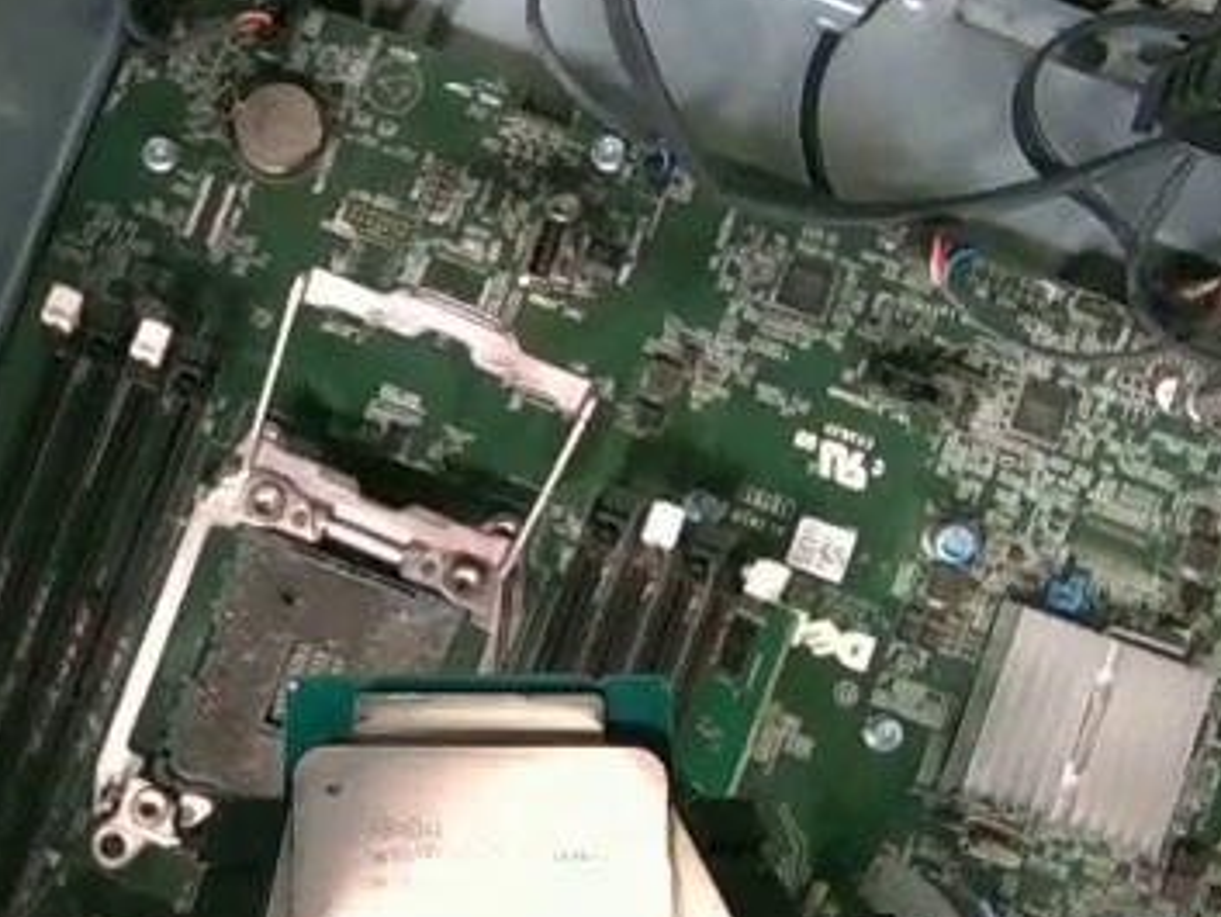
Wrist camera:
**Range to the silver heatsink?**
about 290 millimeters

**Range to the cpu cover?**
about 306 millimeters

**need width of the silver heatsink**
about 46 millimeters

